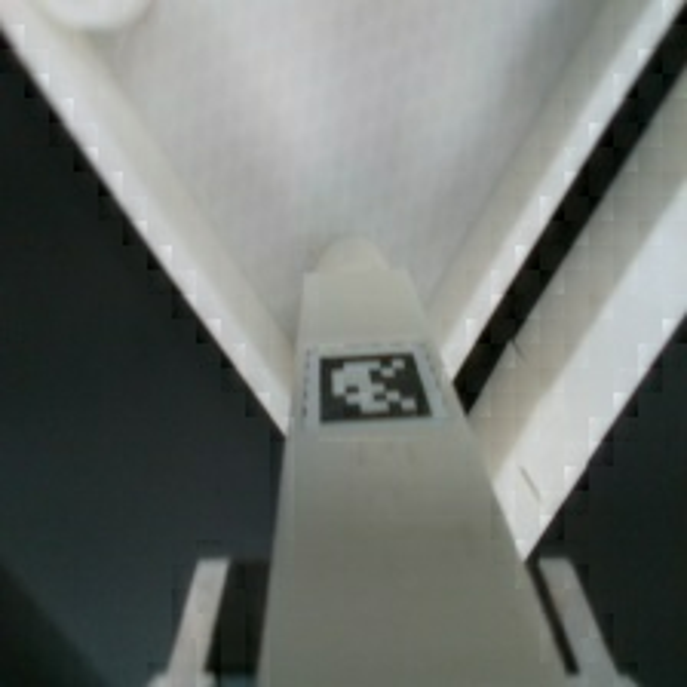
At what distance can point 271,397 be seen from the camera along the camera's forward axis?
148 millimetres

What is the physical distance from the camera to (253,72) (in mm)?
158

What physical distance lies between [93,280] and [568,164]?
15.5 cm

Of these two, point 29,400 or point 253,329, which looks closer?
point 253,329

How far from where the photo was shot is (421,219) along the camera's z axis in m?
0.169

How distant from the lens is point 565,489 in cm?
15.8

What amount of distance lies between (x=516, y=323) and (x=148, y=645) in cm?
16.0

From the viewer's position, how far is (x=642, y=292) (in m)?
0.149

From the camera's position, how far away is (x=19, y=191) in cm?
16.2

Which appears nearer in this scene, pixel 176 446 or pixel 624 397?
pixel 624 397

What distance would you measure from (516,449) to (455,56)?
0.075 meters

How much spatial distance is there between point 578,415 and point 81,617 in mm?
188

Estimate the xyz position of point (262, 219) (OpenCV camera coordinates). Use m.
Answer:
(-0.030, -0.023, 0.166)

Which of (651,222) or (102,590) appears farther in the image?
(102,590)

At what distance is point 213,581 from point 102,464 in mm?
114

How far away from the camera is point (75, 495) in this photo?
0.182 m

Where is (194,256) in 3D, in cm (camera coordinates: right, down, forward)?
(-4.5, -1.4, 14.2)

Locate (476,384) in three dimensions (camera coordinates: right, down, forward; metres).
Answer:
(0.048, 0.010, 0.182)

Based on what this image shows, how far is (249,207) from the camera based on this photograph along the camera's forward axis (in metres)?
0.165

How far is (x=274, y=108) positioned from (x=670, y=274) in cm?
12.7

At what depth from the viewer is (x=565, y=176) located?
13.9 cm
